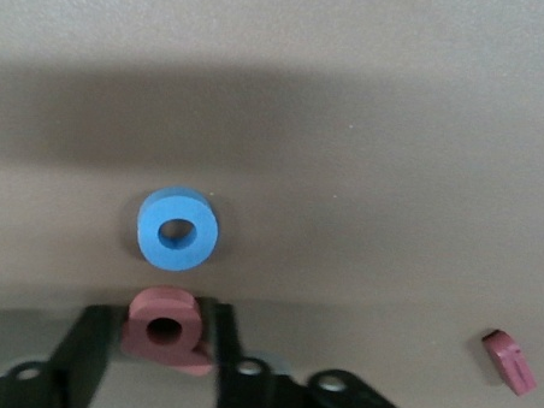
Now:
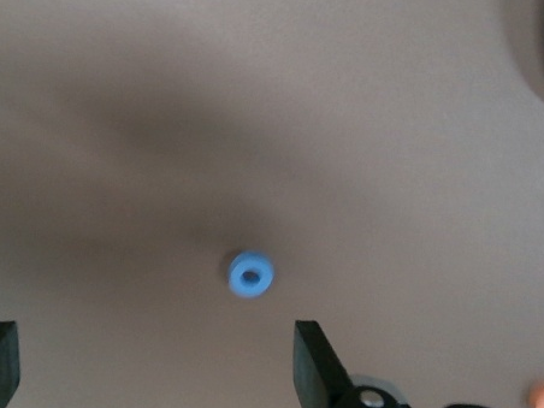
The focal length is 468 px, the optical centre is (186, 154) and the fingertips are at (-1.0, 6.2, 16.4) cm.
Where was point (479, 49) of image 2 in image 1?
out of view
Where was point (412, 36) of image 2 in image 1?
out of view
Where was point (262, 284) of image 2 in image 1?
[200, 245]
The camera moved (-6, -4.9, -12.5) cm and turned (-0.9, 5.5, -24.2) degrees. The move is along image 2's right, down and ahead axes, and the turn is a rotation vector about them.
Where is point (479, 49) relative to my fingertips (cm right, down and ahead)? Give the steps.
Match in image 1: out of view, so can't triangulate
Depth by eye ≈ 23.7 cm
Right of the camera ≈ 15.0 cm
Down from the camera ≈ -5.4 cm
Offset = (right, down, depth) − fingertips = (15.0, -5.4, 23.7) − (-1.0, 6.2, 16.4) = (16.0, -11.6, 7.3) cm
Is that point where the fingertips would close? no
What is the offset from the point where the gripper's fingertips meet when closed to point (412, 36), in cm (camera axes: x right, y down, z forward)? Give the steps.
Match in image 1: out of view, so can't triangulate
Depth by eye ≈ 23.3 cm
Right of the camera = (x − centre x) × depth ÷ focal length = (412 − 186) × 23.3 ÷ 468 = 11.3 cm
Down from the camera = (y − centre y) × depth ÷ focal length = (36 − 154) × 23.3 ÷ 468 = -5.9 cm
Offset = (right, down, depth) − fingertips = (11.3, -5.9, 23.3) − (-1.0, 6.2, 16.4) = (12.3, -12.1, 6.9) cm
Is that point where the fingertips would close? no
